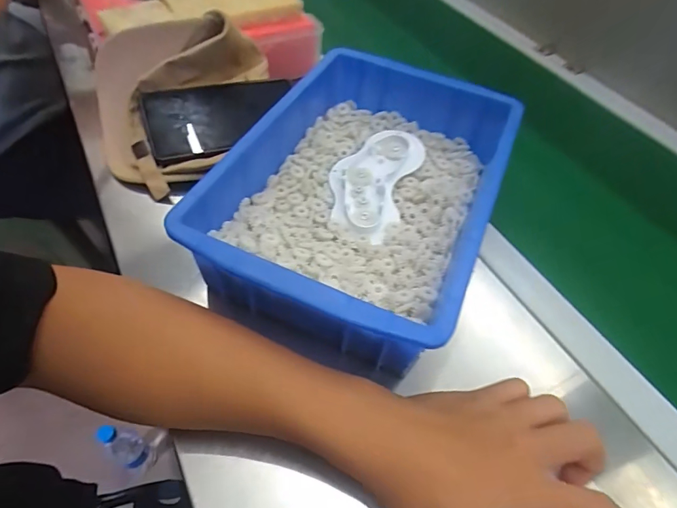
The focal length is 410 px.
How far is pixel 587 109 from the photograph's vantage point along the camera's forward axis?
57.7 cm

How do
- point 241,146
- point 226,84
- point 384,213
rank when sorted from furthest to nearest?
point 226,84, point 384,213, point 241,146

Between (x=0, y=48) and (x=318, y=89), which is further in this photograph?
(x=0, y=48)

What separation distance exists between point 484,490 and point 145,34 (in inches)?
18.42

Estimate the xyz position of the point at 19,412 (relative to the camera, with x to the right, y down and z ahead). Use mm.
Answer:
(-603, 299, 770)

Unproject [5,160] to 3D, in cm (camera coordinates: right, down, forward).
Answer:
(-53.7, -15.0, 65.7)

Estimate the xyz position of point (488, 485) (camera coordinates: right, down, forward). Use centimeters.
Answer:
(8.3, 12.8, 22.6)

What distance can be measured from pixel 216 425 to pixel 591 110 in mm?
620

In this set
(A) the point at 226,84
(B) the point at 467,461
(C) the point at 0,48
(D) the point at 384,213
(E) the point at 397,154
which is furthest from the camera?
(C) the point at 0,48

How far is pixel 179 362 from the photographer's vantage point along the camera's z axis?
0.813 feet

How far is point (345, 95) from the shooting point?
45.9 centimetres

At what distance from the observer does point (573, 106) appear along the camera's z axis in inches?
23.01

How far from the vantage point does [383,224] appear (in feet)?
1.204

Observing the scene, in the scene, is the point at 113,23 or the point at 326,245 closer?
the point at 326,245

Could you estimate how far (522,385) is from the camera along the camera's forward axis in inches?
11.36

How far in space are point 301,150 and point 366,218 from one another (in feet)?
0.348

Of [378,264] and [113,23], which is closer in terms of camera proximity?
[378,264]

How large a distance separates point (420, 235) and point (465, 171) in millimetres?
102

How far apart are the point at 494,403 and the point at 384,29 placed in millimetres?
984

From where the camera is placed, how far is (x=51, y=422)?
792 millimetres

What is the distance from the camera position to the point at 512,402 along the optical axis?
27.5 centimetres

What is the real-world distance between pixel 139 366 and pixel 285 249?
0.135 m

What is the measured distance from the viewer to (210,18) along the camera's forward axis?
0.415 m
